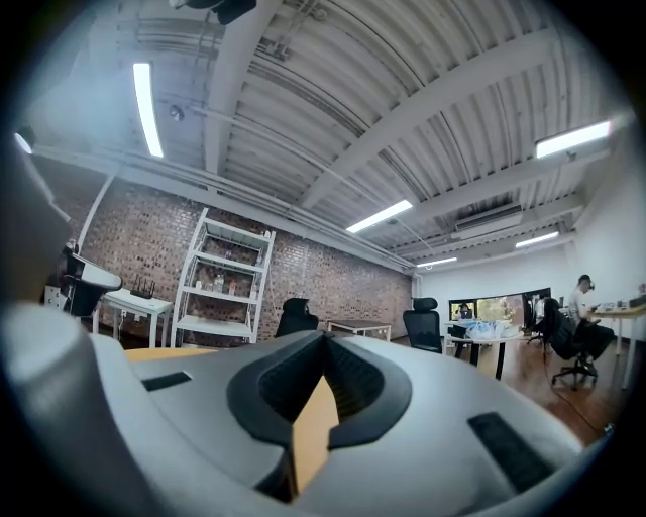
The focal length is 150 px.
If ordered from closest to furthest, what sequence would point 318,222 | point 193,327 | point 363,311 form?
point 193,327
point 318,222
point 363,311

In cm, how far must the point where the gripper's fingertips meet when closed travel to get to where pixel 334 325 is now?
328.1

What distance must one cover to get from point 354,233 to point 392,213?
1.376 metres

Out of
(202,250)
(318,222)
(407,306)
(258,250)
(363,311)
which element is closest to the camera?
(202,250)

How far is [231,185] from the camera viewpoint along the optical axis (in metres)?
2.017

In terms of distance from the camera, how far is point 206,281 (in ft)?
6.310

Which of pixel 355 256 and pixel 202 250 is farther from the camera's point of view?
pixel 355 256

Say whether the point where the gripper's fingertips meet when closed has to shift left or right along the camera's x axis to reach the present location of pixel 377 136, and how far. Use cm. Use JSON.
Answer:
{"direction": "right", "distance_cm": 55.0}

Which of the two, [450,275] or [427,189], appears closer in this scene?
[427,189]

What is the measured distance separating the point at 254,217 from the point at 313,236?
1227mm

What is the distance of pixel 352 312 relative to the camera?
344.1cm

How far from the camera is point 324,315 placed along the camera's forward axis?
298.8 cm

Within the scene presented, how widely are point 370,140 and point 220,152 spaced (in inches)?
72.99

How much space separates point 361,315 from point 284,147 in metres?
3.764

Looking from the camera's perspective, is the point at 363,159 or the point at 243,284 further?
the point at 243,284

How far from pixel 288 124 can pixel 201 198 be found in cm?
182.5

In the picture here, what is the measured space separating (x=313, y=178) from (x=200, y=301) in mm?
2562

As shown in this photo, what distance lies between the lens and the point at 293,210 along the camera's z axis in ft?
8.349

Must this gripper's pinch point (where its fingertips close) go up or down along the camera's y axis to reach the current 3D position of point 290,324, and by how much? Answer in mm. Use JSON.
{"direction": "down", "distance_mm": 558}

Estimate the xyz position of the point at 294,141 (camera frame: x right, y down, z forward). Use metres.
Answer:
(-0.399, -1.472, 1.667)

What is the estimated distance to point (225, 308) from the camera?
200.6 centimetres

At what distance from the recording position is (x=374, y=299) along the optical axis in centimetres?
398.5

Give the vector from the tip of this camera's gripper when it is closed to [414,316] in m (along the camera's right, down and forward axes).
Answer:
(0.950, 0.587, 1.307)

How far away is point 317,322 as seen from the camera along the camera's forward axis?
114.2 cm

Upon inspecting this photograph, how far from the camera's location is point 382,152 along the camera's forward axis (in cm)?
170.5

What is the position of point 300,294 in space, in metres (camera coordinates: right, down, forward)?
(-0.469, 0.719, 2.787)

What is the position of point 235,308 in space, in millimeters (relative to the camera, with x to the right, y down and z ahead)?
(-1392, 814, 2096)
